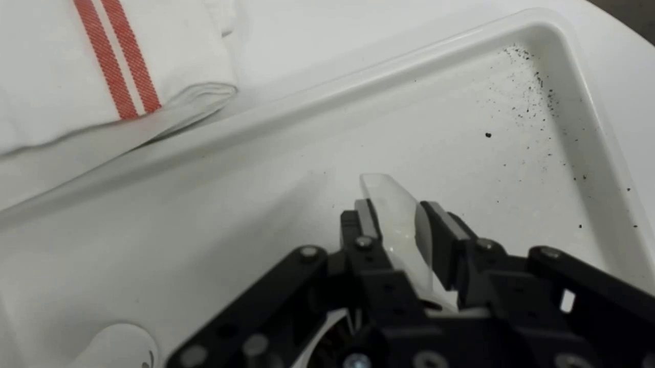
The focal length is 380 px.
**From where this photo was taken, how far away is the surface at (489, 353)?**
Seen from the camera, the surface at (489, 353) lies at a depth of 3.3 in.

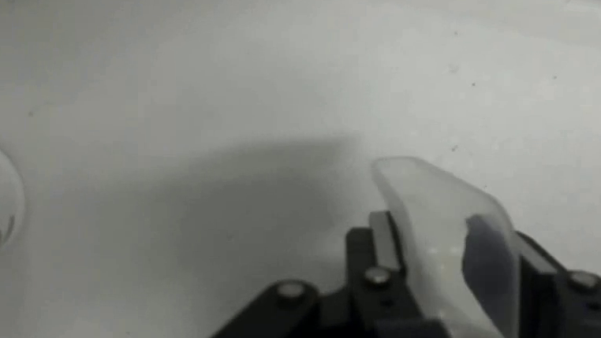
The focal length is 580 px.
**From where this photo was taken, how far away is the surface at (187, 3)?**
Seen from the camera, the surface at (187, 3) lies at a depth of 8.0 in.

